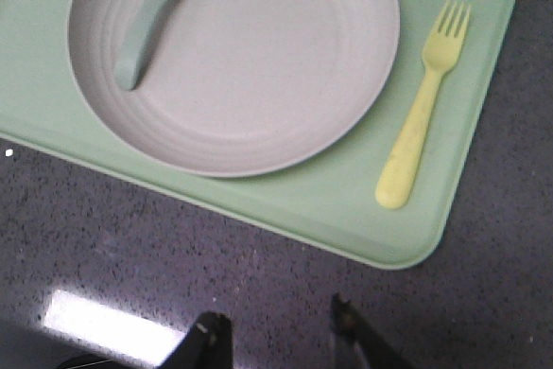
**you're the gripper. is the tray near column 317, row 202 less than 0.35 meters from your fingertips?**
yes

**how much do we shift the wrist sideways to center the fingers on the plate near column 251, row 85**
left by 0.017 meters

**How far does the plate near column 251, row 85 lie from the point of view of this shot?**
0.336 meters

**Approach-axis distance from fingertips to the fork near column 443, row 44, please.**
0.259 meters

**The fork near column 443, row 44 is on the left or the right of the end effector?**
right

**How much higher or lower than the tool line is the fork near column 443, row 44, as seen by the wrist camera?**
up by 0.068 meters

